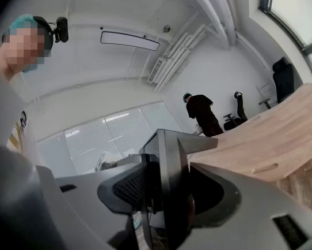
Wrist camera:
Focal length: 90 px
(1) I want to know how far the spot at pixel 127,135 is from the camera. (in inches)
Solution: 90.5 inches
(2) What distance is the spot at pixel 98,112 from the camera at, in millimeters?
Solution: 2172 millimeters
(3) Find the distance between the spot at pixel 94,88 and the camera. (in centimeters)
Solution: 232.4 centimeters
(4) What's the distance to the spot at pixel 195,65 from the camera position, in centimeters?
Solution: 220.2 centimeters
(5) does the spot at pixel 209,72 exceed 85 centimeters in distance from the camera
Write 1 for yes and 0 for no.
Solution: 1
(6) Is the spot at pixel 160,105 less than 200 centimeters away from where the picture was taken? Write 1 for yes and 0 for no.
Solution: 0
